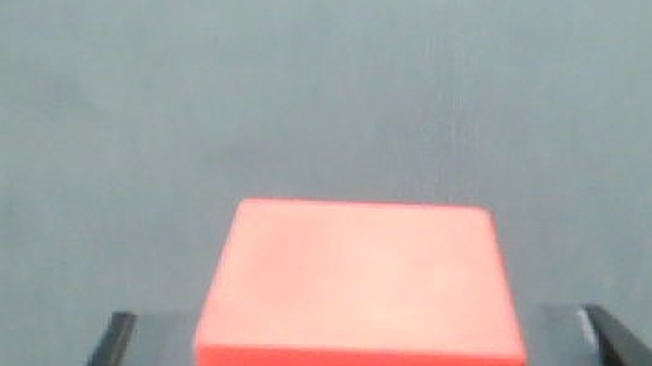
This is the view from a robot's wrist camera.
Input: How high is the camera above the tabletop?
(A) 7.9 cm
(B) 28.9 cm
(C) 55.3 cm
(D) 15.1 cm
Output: (B) 28.9 cm
